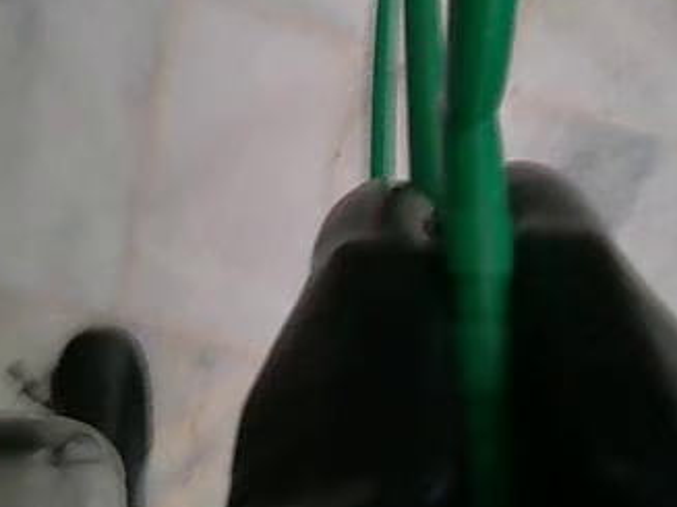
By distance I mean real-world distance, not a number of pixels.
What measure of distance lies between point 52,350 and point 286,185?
0.21 m

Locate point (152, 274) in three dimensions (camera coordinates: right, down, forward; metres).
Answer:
(-0.141, 0.015, 0.634)

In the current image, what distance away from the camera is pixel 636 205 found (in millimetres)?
687

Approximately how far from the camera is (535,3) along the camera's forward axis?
66.7 centimetres

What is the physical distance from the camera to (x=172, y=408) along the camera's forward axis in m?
0.64

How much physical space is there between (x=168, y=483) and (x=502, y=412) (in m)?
0.62

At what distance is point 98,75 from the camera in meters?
0.62

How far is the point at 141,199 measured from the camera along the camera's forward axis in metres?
0.63

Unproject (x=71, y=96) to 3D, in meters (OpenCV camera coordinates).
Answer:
(-0.201, -0.119, 0.620)

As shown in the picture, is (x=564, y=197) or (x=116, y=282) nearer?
(x=564, y=197)

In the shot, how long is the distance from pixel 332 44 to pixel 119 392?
0.31 m

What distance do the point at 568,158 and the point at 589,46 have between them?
9.3cm

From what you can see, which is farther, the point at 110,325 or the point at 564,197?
the point at 110,325

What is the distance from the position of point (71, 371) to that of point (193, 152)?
0.18 meters

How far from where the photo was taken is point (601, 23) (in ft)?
2.22

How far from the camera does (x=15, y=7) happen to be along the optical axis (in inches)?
24.11

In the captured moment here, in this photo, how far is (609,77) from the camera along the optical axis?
2.229 ft

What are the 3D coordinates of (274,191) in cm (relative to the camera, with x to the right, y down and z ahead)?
(-4.9, -4.8, 64.3)

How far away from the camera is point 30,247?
0.62 meters

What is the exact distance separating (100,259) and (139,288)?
37 millimetres
